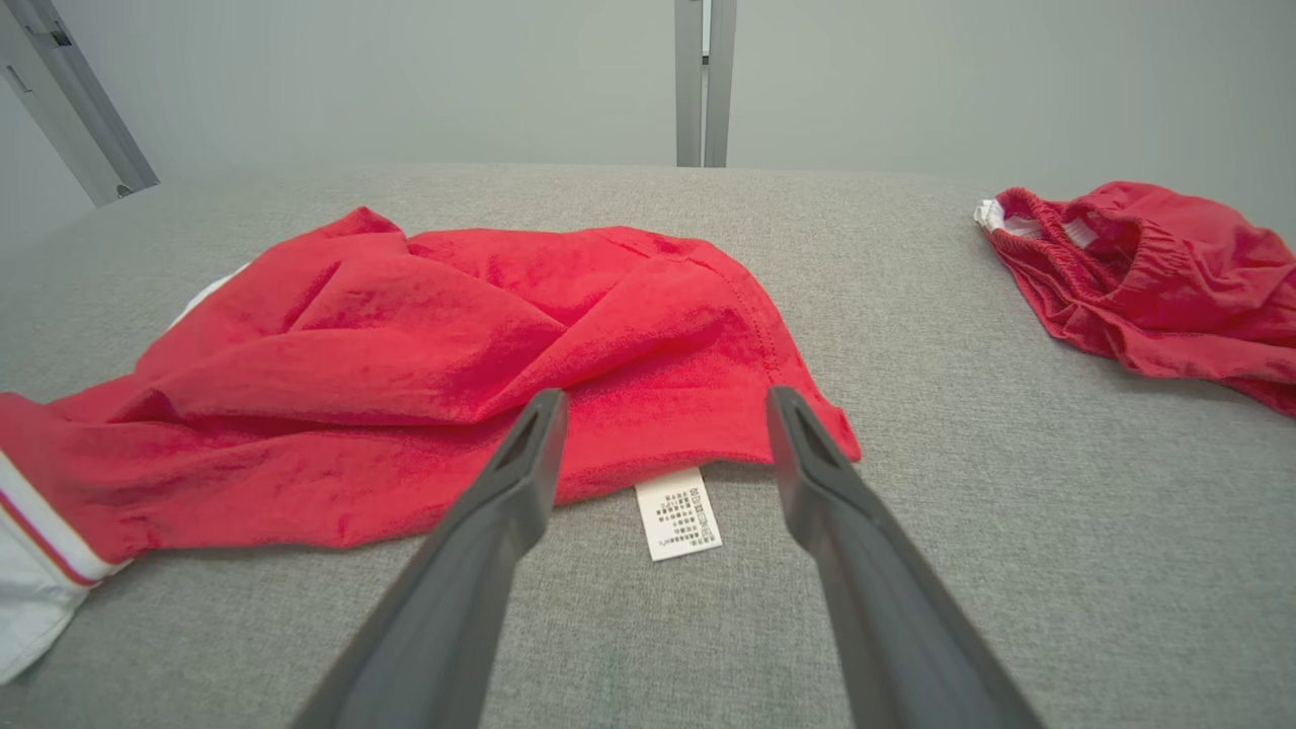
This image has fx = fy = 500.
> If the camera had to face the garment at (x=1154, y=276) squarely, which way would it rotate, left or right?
right
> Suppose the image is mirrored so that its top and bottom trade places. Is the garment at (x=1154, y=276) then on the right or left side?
right
